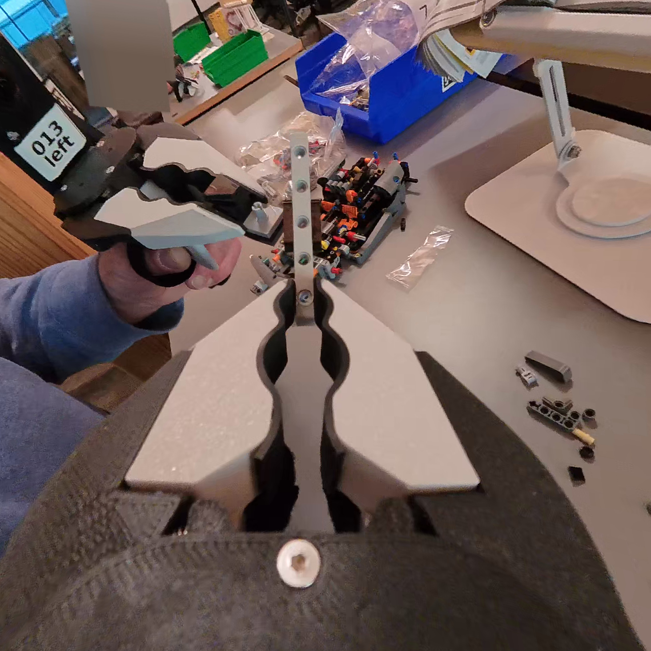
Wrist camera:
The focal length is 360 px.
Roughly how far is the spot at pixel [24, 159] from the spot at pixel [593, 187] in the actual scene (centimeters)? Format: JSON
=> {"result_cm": 46.9}
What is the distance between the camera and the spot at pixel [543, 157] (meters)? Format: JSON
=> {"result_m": 0.413}
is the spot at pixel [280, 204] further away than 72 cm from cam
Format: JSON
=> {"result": false}
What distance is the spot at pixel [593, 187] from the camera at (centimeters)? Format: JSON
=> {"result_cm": 35.9}
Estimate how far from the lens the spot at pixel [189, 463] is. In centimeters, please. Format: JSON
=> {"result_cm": 6.6}
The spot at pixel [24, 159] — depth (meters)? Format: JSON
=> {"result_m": 0.204}
